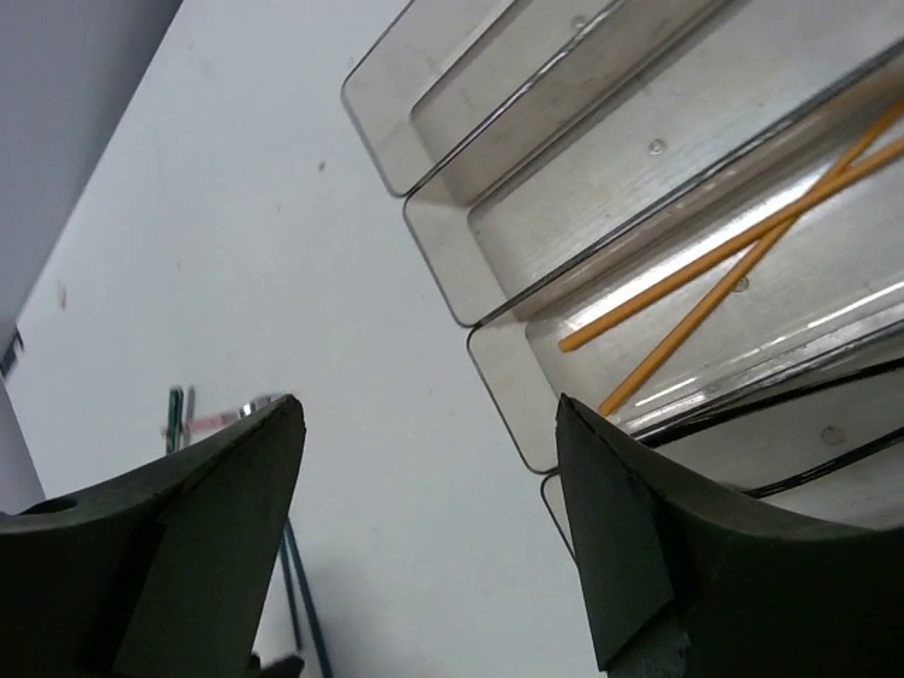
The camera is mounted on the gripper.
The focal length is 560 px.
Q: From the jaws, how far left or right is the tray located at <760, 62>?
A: Right 14.2 centimetres
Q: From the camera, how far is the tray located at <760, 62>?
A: About 24.3 centimetres
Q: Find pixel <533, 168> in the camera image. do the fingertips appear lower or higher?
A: Lower
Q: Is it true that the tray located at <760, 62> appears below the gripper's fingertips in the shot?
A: No
